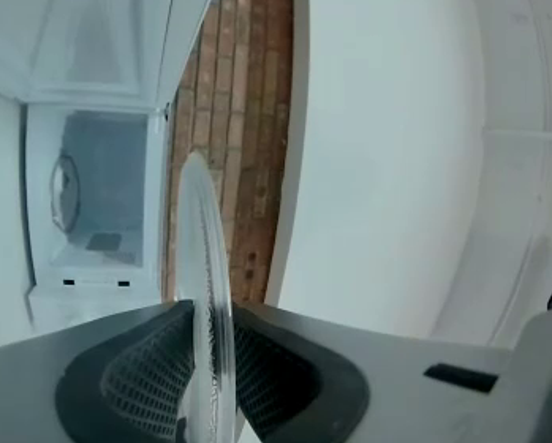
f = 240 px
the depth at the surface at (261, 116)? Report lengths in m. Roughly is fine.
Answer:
Roughly 0.75 meters.
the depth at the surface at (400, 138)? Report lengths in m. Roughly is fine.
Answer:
Roughly 0.94 meters.
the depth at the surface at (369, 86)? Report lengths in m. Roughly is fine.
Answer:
Roughly 0.79 meters.
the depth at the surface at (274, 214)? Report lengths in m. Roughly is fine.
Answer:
Roughly 0.88 meters.
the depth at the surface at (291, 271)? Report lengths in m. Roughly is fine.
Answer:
Roughly 0.82 meters.
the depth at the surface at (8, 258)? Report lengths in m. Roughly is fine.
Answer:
Roughly 0.24 meters.
